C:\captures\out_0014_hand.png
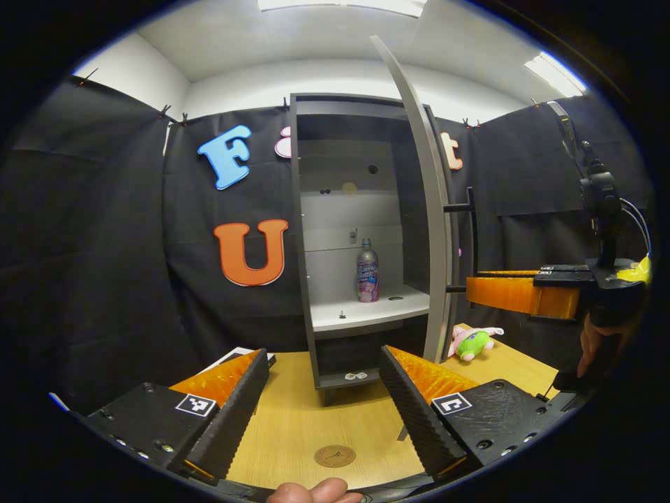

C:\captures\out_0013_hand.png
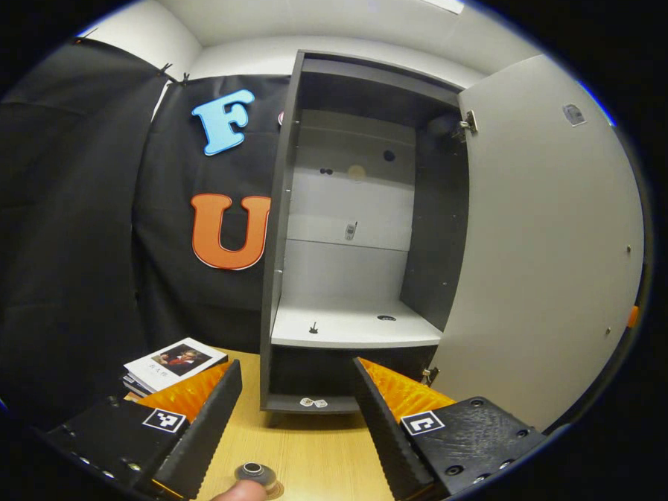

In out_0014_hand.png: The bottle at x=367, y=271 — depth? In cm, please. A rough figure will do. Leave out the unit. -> 60
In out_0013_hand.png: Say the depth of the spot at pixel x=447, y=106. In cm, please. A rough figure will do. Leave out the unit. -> 40
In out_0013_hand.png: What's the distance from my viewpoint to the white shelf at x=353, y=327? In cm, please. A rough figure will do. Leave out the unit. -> 43
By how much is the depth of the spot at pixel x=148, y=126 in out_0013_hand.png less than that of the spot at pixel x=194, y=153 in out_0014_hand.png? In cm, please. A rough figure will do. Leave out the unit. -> 21
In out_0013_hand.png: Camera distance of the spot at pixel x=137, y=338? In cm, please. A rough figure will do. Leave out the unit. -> 65
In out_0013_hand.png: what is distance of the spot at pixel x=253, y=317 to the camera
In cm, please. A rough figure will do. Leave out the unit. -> 76
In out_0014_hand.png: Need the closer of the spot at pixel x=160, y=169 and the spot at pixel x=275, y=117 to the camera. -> spot at pixel x=160, y=169
